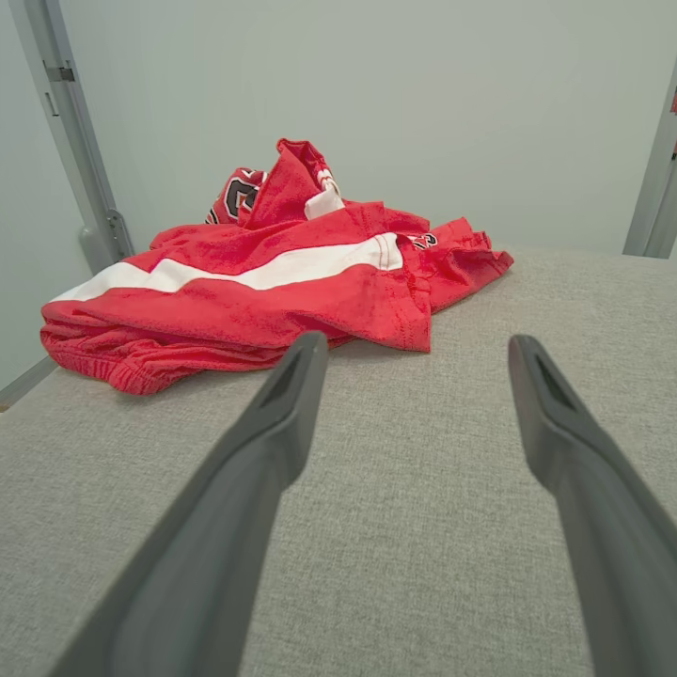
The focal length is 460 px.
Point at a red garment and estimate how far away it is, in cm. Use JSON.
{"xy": [244, 307], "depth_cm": 27.9}
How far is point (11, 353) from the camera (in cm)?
68.5
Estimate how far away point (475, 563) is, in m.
0.194
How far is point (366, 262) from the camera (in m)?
0.317
